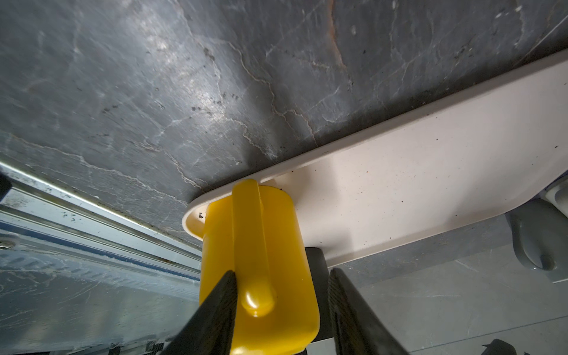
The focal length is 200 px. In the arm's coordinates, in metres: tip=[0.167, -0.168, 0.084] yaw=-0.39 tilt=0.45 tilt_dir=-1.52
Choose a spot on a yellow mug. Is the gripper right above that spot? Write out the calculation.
Yellow mug: pixel (253, 243)
Going straight down, the gripper lands at: (262, 170)
Gap right in the picture ≈ -0.011 m
Gap up in the picture ≈ 0.005 m (measured in the arm's xy plane; from this camera angle, the point appears below the landing spot)
Picture right, in the arm's axes = (cos(yaw), sin(yaw)) = (cos(-0.39), sin(-0.39)) = (0.925, -0.380)
Picture up, in the arm's axes = (-sin(yaw), cos(yaw)) = (0.380, 0.925)
Move = gap right × picture right + gap up × picture up = -0.011 × (0.925, -0.380) + 0.005 × (0.380, 0.925) = (-0.008, 0.009) m
Goal = tip + move = (0.167, -0.168) + (-0.008, 0.009) = (0.159, -0.159) m
Distance to move = √((-0.008)² + 0.009²) = 0.012 m
Lined up (within 0.02 m)? 0.012 < 0.02, so yes
